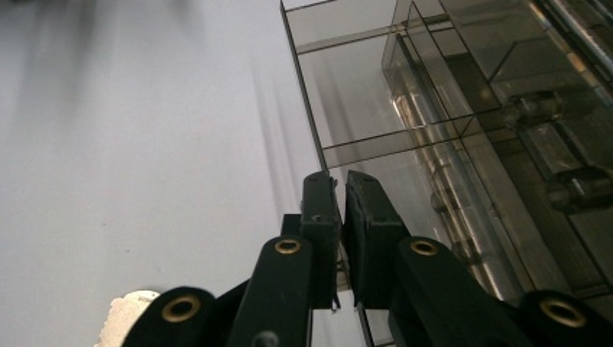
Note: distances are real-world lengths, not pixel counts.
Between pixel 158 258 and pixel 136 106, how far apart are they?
0.103 metres

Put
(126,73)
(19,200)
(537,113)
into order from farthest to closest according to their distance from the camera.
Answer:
1. (126,73)
2. (19,200)
3. (537,113)

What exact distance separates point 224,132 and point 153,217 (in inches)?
2.47

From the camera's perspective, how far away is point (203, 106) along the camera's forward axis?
200 millimetres

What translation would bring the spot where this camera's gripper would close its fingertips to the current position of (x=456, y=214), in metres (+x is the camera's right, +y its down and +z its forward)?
(0.060, 0.010, 0.031)

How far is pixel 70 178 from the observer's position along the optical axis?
18.0 cm

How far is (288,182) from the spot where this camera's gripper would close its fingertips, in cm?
6.4

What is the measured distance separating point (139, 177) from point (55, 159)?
0.056m

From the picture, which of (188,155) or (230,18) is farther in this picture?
(230,18)

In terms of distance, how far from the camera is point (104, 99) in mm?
205

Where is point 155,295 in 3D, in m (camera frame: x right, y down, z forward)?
(-0.071, 0.058, 0.149)

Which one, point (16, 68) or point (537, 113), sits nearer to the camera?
point (537, 113)

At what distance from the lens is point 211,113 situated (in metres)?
0.197

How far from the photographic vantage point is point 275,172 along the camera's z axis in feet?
0.580

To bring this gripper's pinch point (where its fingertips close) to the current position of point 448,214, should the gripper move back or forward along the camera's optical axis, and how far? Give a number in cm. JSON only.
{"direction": "forward", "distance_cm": 4.0}

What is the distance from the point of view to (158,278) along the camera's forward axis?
0.154 m

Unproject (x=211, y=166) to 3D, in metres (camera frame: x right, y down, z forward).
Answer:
(-0.053, -0.004, 0.180)

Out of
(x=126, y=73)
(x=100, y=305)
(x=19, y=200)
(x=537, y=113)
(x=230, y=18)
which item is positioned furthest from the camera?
(x=230, y=18)

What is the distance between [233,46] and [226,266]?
15.2 cm

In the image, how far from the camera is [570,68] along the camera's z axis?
0.247 feet

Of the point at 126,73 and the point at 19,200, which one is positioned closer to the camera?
the point at 19,200

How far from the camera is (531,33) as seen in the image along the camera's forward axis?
0.084 m

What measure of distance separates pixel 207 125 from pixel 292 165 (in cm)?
6.0

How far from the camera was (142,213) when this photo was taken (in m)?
0.169

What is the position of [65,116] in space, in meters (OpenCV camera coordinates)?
(-0.154, -0.037, 0.200)

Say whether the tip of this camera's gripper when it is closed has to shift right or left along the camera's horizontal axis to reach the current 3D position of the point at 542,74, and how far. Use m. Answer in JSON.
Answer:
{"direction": "right", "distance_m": 0.054}

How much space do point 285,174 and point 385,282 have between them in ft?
0.363
